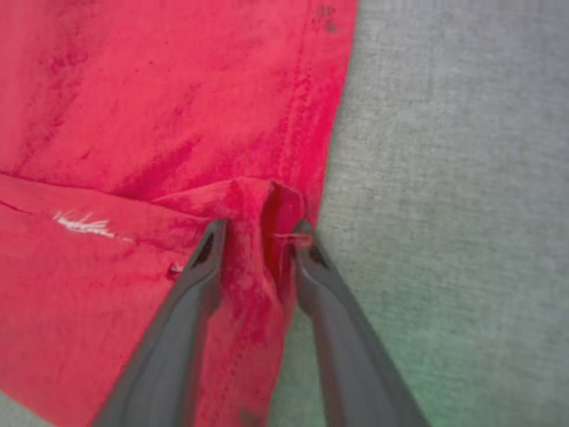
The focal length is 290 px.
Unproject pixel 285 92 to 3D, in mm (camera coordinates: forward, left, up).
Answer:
(103, 0, 43)

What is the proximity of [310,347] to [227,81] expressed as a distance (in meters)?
0.099

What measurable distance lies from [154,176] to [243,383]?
81 mm

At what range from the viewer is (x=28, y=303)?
103 mm

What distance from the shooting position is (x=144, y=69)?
0.115m

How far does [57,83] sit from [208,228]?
0.331ft

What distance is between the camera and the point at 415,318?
0.093 m

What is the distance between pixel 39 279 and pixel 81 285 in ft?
0.064

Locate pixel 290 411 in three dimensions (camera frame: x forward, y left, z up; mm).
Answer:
(92, -2, -63)

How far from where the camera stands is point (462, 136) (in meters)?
0.101

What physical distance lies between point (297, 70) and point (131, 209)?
8.0cm

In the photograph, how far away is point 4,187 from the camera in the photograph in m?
0.110

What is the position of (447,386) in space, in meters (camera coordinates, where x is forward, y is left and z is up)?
(0.090, -0.049, -0.052)

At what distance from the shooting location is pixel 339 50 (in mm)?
107

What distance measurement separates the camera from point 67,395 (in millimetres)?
98

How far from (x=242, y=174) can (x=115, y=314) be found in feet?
0.230

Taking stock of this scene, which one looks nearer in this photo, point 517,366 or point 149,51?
point 517,366

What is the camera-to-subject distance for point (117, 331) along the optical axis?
0.329 ft

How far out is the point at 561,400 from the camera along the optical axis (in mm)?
88
